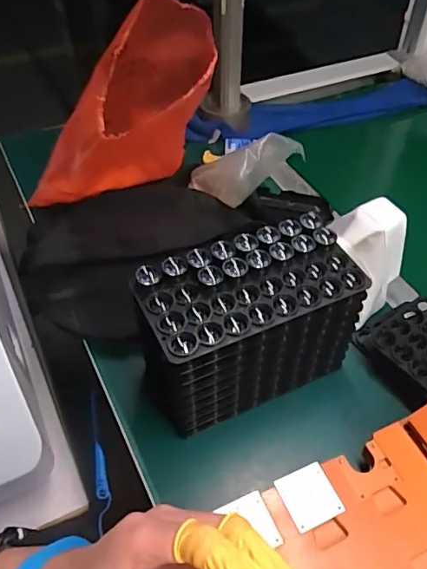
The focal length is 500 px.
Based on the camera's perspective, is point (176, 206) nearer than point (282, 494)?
No

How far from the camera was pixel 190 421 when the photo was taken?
45.8 cm

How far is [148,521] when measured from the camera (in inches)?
9.58

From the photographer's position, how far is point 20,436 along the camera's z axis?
0.592 meters

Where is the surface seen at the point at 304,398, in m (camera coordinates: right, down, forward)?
(0.100, 0.127, 0.531)

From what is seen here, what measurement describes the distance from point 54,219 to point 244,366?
367 millimetres

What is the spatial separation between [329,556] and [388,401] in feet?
0.603

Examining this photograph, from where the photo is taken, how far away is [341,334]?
1.590 feet

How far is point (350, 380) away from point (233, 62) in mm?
542

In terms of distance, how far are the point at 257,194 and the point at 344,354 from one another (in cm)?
27.2

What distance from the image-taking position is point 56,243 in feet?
2.088

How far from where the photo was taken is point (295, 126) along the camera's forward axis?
869 millimetres

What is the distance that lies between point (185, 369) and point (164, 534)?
0.168 m

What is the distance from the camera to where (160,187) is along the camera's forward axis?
2.163ft

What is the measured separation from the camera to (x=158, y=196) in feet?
2.155

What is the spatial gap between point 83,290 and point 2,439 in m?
0.199

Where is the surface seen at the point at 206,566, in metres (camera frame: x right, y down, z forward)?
(-0.003, 0.129, 0.217)

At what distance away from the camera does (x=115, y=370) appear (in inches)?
21.16

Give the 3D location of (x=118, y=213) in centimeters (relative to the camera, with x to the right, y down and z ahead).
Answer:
(-12.1, -8.8, 66.1)
